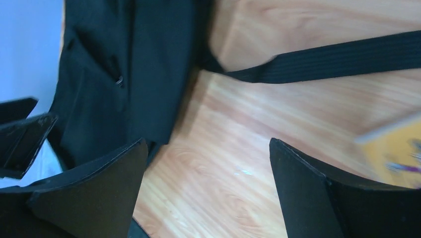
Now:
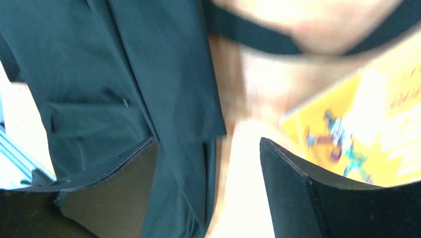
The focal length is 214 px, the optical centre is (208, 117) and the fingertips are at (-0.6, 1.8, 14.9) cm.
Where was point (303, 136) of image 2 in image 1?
[385, 161]
